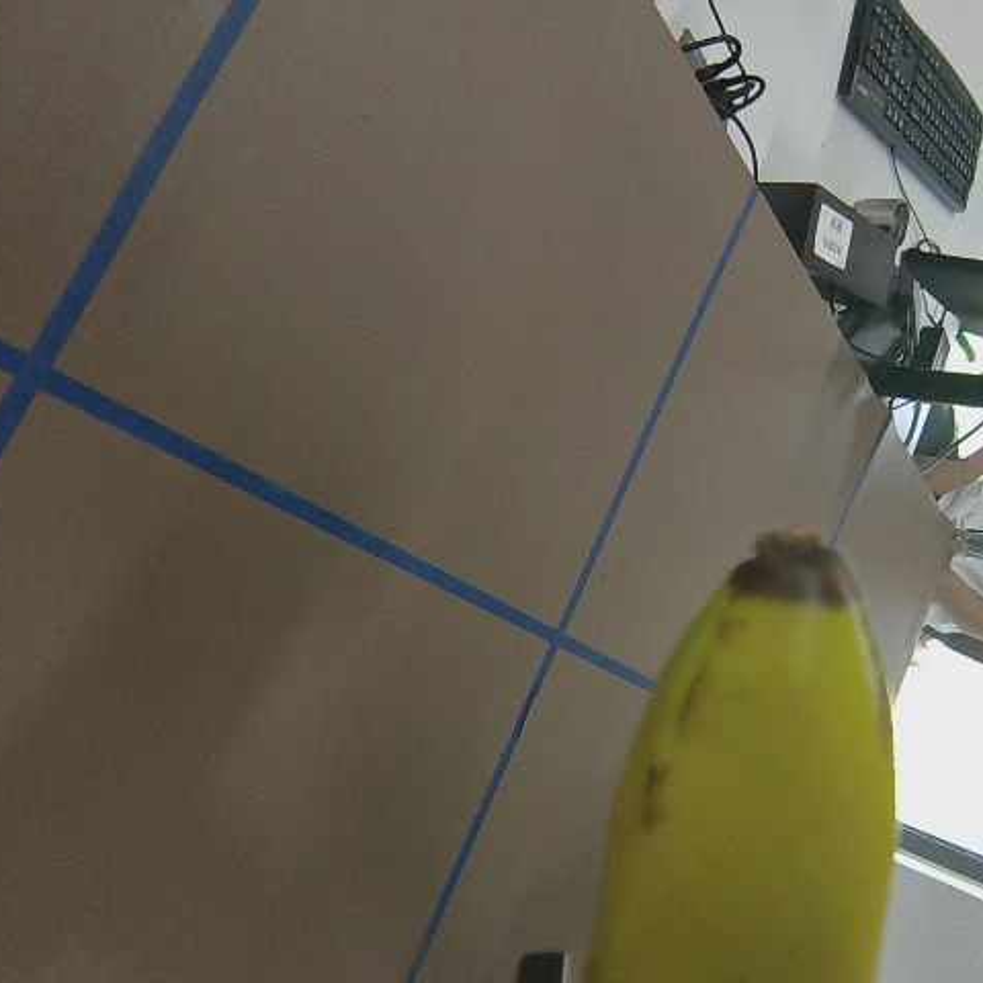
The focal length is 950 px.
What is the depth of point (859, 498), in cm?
108.2
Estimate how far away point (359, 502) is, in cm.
52.2
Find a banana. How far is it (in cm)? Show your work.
Position in the image: (754, 830)
Opposite edges: (632, 749), (893, 788)
Span in pixels = √((893 − 632)² + (788 − 749)²) = 264 px
Real span ≈ 3.5 cm
Distance = focal length × real span / span in pixels = 950 × 3.5 / 264 = 12.6 cm
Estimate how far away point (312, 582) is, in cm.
50.8
